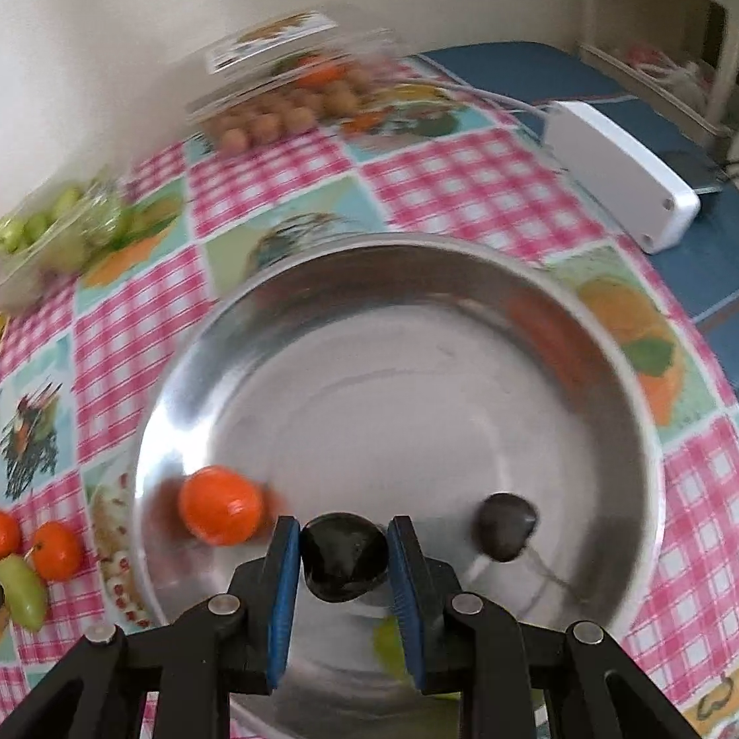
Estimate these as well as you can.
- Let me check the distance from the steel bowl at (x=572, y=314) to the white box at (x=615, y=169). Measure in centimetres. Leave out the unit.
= 12.6
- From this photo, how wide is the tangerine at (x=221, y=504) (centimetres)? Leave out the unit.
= 3.8
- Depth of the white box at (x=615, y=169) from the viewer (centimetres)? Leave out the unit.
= 16.2
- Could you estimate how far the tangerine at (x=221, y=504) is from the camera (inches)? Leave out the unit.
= 6.2
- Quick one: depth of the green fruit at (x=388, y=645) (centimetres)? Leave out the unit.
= 13.3
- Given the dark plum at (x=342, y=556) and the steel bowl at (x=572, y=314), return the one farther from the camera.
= steel bowl
